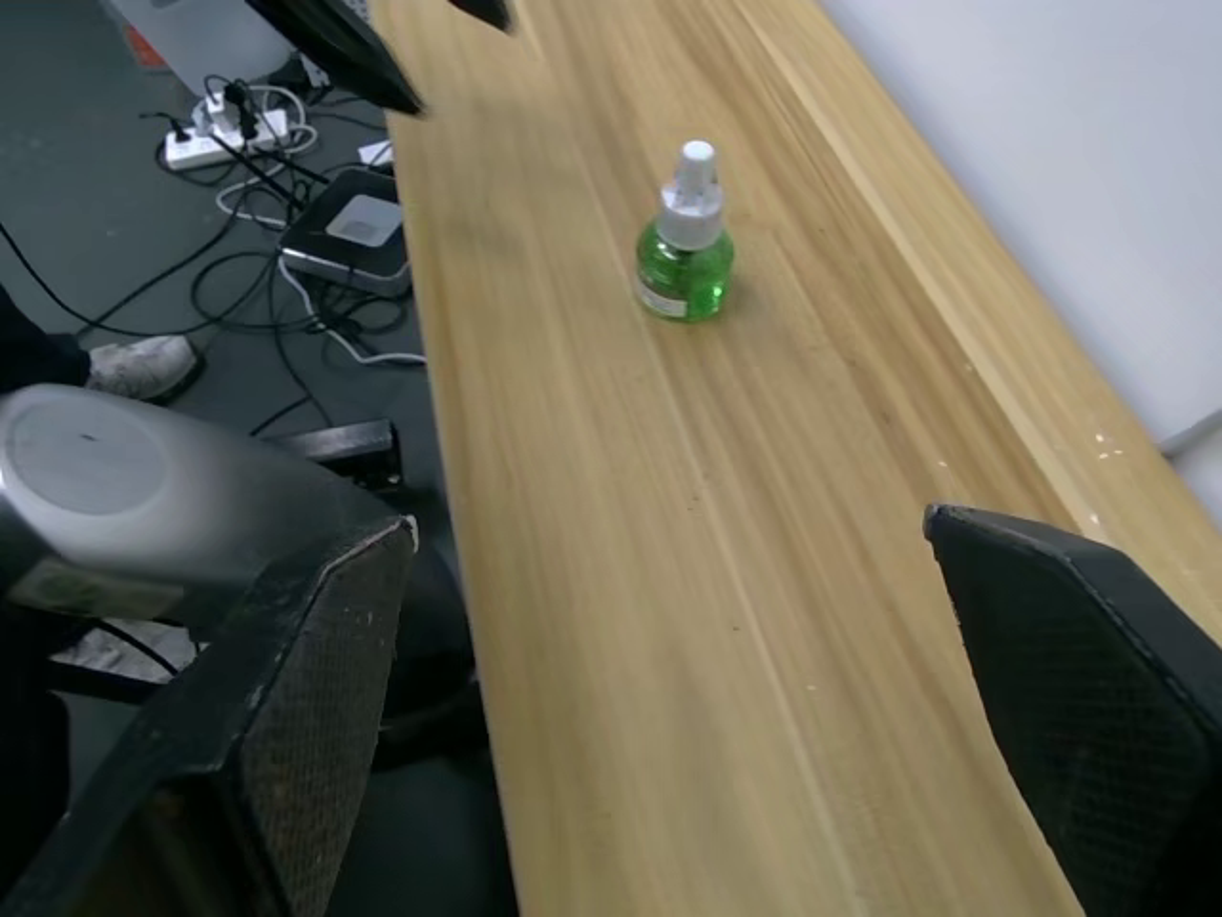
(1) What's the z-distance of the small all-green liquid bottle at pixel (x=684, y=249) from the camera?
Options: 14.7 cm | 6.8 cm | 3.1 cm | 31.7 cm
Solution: 31.7 cm
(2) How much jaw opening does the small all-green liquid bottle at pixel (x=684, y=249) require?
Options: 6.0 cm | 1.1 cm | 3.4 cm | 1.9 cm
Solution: 3.4 cm
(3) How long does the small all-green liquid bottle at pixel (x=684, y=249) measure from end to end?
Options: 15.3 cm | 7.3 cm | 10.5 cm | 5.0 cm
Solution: 7.3 cm
